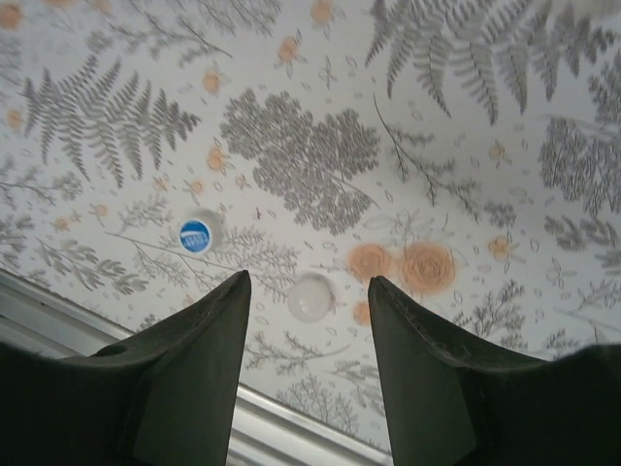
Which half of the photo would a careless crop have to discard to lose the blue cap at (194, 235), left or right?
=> Left
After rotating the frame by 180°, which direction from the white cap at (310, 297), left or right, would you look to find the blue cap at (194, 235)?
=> Right
